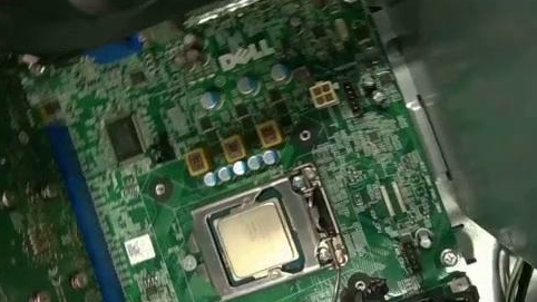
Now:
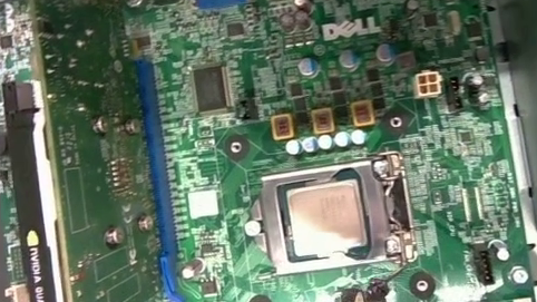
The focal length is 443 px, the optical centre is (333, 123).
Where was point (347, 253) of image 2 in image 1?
[282, 269]
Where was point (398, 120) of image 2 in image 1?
[307, 133]
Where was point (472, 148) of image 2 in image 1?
[382, 146]
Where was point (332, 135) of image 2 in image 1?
[245, 160]
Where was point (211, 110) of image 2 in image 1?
[129, 159]
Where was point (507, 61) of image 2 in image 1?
[402, 55]
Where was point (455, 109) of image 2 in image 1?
[357, 112]
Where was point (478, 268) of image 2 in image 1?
[408, 259]
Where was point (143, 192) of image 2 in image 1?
[72, 251]
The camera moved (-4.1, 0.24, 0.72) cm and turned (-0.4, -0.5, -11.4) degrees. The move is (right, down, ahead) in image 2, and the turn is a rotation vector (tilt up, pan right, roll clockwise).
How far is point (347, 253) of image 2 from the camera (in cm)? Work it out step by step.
Match in image 1: (282, 269)
Lens distortion: small
Without the rotation = (282, 269) rotated by (0.4, 0.5, 11.4) degrees = (259, 253)
Parallax in x = 259 - 347 = -88 px
Pixels from centre = 259 - 333 = -74 px
Depth = (focal length * move right - pixels from centre * move ahead) / parallax = (443 * (-4.1) - (-74) * 0.72) / (-88) = (-1816.3 - (-53.28)) / (-88) = -1763.02 / (-88) = 20.0 cm
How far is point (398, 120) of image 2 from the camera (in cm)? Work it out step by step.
Match in image 1: (307, 133)
Lens distortion: small
Without the rotation = (307, 133) rotated by (0.4, 0.5, 11.4) degrees = (310, 125)
Parallax in x = 310 - 398 = -88 px
Pixels from centre = 310 - 333 = -23 px
Depth = (focal length * move right - pixels from centre * move ahead) / parallax = (443 * (-4.1) - (-23) * 0.72) / (-88) = (-1816.3 - (-16.56)) / (-88) = -1799.74 / (-88) = 20.5 cm
